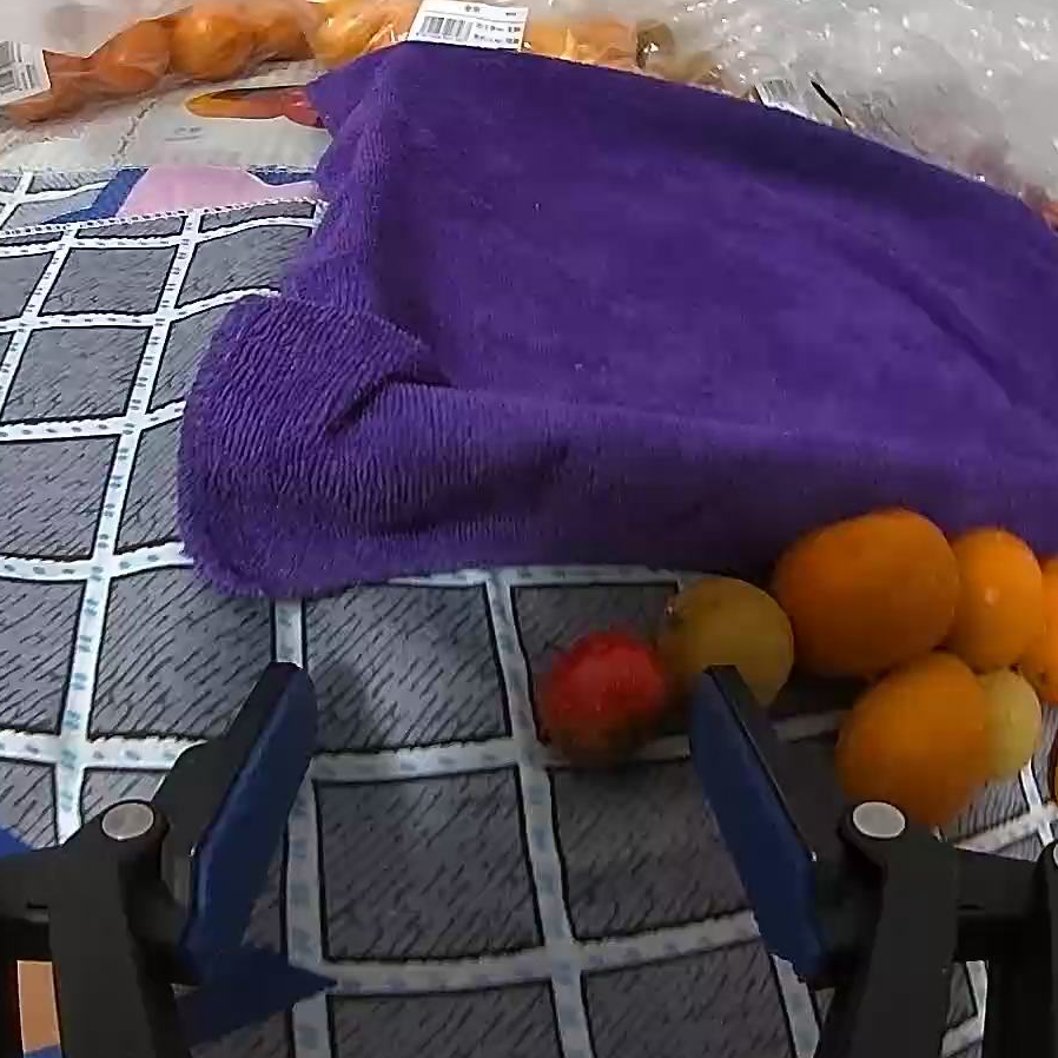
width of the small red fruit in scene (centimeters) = 2.3
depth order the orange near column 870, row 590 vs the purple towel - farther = purple towel
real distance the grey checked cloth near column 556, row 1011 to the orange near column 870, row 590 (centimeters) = 9.3
